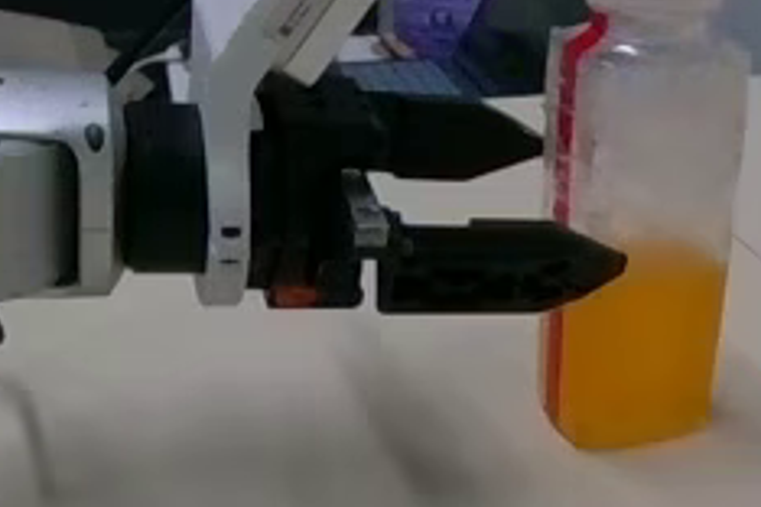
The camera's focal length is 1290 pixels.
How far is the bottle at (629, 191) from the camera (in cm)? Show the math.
Physical size ≈ 6.0 cm
Edges: (550, 188), (735, 197)
Apparent size = √((735 - 550)² + (197 - 188)²) = 185 px
Distance from the camera = focal length · physical size / apparent size = 1290 · 6.0 / 185 = 41.8 cm
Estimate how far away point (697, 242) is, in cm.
40.9
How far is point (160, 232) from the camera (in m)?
0.348
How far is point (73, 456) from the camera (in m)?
0.402
